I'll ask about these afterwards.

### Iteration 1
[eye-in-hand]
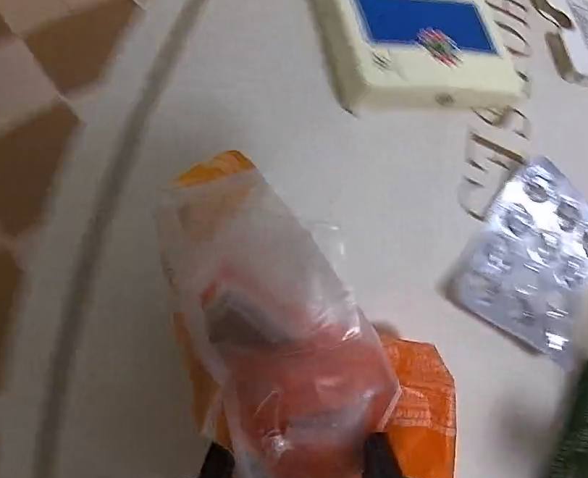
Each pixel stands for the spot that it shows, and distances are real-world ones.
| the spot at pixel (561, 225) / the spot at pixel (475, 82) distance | 80 mm |

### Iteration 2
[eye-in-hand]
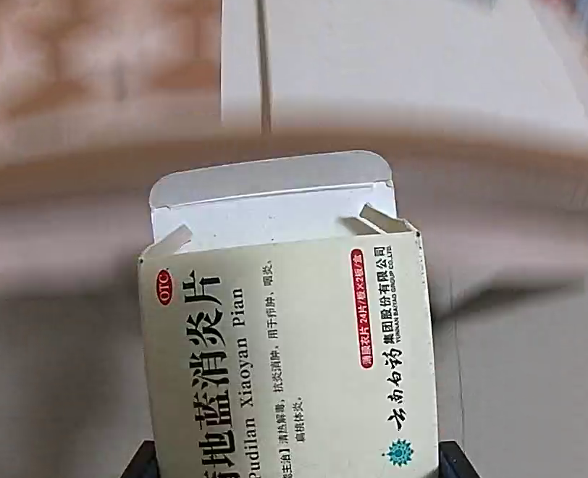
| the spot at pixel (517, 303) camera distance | 1043 mm |

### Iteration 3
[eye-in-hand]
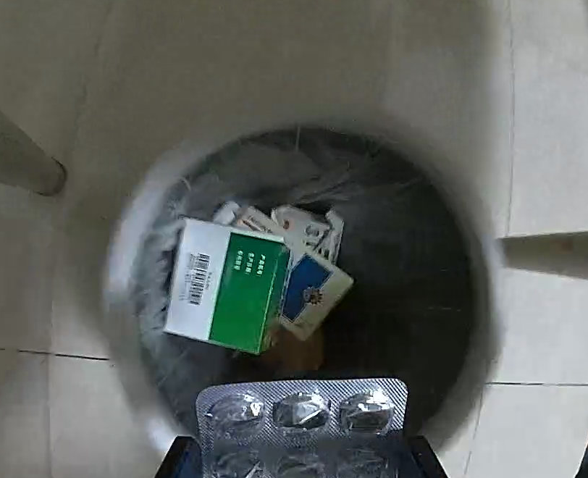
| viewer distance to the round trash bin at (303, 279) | 382 mm |
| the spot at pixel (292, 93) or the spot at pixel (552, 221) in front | the spot at pixel (292, 93) |

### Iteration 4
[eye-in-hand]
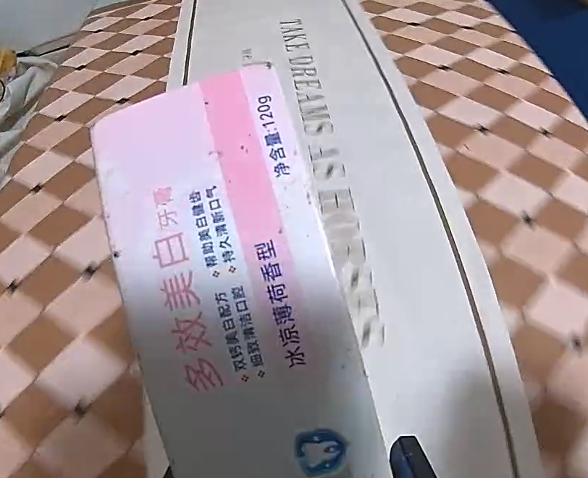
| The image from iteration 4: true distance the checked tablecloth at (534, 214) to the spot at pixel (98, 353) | 459 mm |
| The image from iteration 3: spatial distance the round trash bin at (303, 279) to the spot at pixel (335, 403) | 270 mm |
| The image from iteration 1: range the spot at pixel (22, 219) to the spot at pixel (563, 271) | 243 mm |
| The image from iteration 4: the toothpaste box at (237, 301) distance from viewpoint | 89 mm |
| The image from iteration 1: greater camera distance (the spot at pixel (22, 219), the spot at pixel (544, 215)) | the spot at pixel (544, 215) |
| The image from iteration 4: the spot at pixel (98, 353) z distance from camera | 362 mm |
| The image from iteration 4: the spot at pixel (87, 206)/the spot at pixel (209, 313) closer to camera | the spot at pixel (209, 313) |
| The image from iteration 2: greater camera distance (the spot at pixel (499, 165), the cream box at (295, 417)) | the spot at pixel (499, 165) |
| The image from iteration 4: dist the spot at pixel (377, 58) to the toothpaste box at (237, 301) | 603 mm |
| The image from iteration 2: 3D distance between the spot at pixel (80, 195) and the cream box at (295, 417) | 198 mm |
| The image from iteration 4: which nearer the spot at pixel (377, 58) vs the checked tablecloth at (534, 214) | the checked tablecloth at (534, 214) |
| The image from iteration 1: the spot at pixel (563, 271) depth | 185 mm |
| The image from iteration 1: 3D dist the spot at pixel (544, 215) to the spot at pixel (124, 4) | 227 mm |
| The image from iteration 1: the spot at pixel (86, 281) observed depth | 160 mm |
